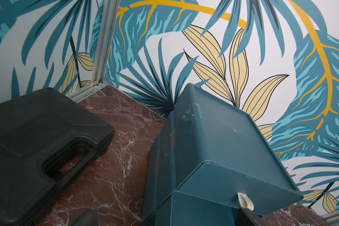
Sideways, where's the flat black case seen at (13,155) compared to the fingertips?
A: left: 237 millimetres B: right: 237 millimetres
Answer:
A: left: 237 millimetres
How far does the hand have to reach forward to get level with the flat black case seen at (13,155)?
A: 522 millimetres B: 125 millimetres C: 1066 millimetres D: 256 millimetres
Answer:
B: 125 millimetres
